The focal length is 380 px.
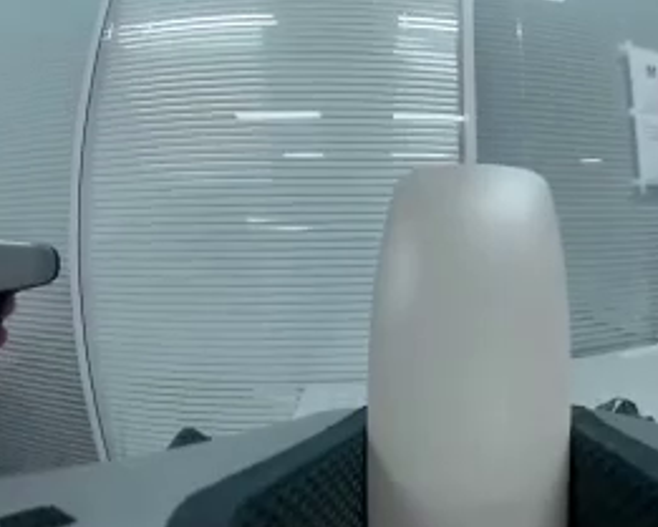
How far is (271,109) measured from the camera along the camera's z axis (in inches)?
38.68

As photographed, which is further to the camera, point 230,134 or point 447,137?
point 230,134

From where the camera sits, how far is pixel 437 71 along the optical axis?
0.90m

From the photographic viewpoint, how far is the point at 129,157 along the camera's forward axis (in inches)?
41.51

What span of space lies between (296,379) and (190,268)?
38.8cm

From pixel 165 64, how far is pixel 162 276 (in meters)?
0.57

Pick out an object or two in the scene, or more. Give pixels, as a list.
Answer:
- handset (470, 455)

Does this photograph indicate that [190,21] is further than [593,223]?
Yes

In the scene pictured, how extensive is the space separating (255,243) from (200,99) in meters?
0.41

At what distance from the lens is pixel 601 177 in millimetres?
833

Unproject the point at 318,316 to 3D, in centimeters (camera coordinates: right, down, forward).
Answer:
(-2.7, 13.1, 98.5)

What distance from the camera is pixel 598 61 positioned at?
2.656 feet

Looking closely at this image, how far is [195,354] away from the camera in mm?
1046

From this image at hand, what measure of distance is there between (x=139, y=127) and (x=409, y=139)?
2.413 feet

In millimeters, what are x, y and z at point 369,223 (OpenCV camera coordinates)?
(97, -99, 953)

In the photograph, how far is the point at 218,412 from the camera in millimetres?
1042

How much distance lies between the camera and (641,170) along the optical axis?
80.3cm
